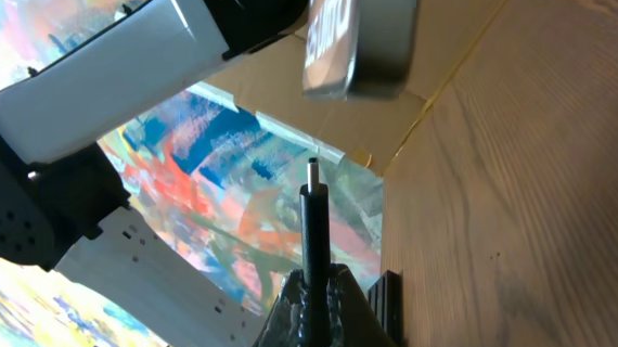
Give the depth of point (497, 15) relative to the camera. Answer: 24.0 in
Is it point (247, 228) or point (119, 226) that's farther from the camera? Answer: Point (247, 228)
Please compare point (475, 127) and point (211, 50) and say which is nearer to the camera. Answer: Point (211, 50)
